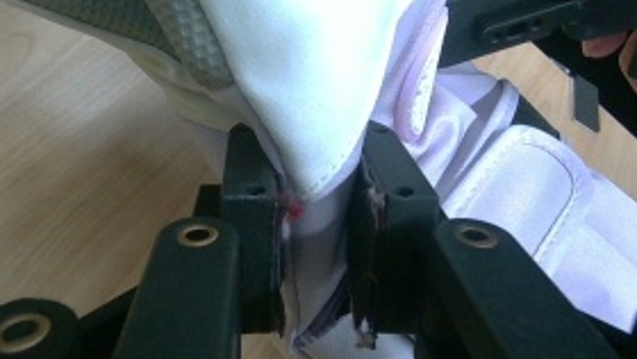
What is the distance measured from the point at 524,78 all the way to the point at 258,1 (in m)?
0.314

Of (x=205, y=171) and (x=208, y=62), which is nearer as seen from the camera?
(x=208, y=62)

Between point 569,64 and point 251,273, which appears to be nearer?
point 251,273

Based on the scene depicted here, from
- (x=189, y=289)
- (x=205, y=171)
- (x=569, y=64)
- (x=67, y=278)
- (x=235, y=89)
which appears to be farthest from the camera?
(x=569, y=64)

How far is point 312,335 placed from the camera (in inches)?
3.90

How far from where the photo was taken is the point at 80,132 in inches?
7.59

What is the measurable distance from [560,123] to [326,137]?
0.308 metres

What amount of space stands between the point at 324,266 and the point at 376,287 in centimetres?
1.6

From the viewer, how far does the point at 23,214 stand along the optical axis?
171 millimetres

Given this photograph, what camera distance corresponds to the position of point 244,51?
0.253 feet

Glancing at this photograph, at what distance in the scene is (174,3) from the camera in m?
0.075

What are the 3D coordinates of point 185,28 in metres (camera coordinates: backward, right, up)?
(-0.077, -0.022, 0.024)

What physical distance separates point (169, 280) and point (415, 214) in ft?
0.120

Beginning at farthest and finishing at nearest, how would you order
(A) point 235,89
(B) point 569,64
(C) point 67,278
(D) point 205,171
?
1. (B) point 569,64
2. (D) point 205,171
3. (C) point 67,278
4. (A) point 235,89

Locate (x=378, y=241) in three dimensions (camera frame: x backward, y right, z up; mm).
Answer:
(-77, 9, -9)

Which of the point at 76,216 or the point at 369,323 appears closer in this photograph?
the point at 369,323

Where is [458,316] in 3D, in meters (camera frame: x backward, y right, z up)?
(-0.063, 0.017, -0.016)

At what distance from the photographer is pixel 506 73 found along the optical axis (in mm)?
341

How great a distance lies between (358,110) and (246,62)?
22 mm

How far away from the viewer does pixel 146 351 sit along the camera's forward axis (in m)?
0.051

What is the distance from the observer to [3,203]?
0.169 m

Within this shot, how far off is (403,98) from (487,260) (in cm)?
4.3

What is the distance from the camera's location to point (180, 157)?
210mm
